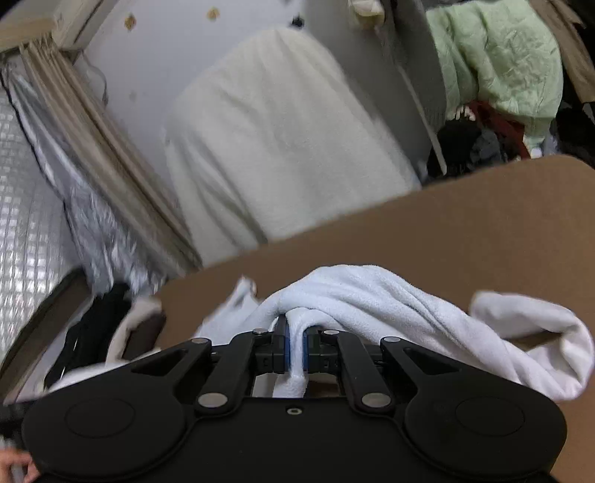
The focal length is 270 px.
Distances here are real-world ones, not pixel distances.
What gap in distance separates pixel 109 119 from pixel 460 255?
1.689 m

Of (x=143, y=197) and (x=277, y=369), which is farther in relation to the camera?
(x=143, y=197)

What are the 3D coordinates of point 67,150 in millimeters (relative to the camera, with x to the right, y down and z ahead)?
(-1138, -540, 957)

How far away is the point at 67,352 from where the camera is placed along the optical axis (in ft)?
1.651

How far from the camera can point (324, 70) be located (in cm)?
66.3

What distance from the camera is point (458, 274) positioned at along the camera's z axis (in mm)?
297

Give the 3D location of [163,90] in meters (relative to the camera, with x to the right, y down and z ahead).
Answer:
(-0.619, -0.809, 1.042)

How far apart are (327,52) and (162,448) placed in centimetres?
92.6

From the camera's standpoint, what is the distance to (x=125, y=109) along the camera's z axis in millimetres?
1131

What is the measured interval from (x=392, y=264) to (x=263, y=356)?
33.3 cm

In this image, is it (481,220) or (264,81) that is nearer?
(481,220)

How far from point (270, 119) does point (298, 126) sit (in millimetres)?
91

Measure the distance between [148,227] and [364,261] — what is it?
3.928 feet

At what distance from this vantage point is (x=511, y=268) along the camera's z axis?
249 mm

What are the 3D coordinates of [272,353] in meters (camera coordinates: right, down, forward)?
(-0.007, 0.035, 0.095)

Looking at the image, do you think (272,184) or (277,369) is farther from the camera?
(272,184)

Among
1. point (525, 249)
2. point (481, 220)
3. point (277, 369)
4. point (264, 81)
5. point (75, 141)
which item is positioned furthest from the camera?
point (75, 141)

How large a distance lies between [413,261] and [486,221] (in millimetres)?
132

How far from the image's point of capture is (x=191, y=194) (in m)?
0.993

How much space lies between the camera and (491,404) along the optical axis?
0.044 meters

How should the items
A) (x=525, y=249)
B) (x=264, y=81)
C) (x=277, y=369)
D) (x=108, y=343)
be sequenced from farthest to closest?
(x=264, y=81), (x=108, y=343), (x=525, y=249), (x=277, y=369)

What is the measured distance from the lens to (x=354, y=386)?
0.062 meters

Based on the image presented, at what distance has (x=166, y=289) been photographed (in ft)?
2.935
